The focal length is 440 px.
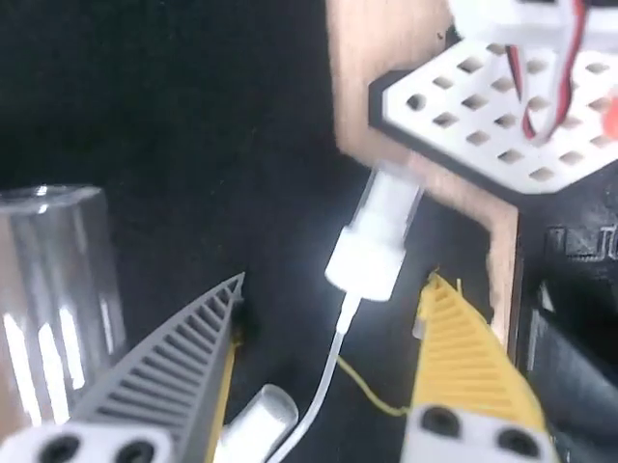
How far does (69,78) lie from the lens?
0.176 metres

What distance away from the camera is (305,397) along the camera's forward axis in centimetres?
18.4

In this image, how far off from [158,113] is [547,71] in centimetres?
13.9

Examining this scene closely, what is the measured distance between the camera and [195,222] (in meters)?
0.177

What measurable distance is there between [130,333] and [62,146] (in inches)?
3.27

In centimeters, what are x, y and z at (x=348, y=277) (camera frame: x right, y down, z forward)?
(1.8, 1.9, 16.0)

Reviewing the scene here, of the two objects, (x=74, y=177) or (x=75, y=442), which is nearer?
(x=75, y=442)

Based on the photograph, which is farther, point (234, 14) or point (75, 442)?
point (234, 14)

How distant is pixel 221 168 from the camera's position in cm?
17.2

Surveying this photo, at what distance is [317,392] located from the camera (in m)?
0.183

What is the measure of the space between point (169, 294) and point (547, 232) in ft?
0.490

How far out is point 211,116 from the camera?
0.170m

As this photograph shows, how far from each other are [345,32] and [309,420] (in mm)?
154

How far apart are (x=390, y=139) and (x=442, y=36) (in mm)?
38

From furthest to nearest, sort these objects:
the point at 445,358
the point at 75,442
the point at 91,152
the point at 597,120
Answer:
the point at 91,152
the point at 597,120
the point at 445,358
the point at 75,442

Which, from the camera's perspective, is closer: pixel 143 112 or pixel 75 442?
pixel 75 442

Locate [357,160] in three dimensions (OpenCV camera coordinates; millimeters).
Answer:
(22, -25, 165)

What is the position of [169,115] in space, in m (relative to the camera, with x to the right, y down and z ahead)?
(-0.051, -0.044, 0.172)

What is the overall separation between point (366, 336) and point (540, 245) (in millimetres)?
73

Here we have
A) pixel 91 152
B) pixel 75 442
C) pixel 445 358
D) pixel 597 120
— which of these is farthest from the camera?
pixel 91 152

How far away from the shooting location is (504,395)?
0.086 meters

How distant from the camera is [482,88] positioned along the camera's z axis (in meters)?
0.145

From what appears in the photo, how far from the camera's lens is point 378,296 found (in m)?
0.158
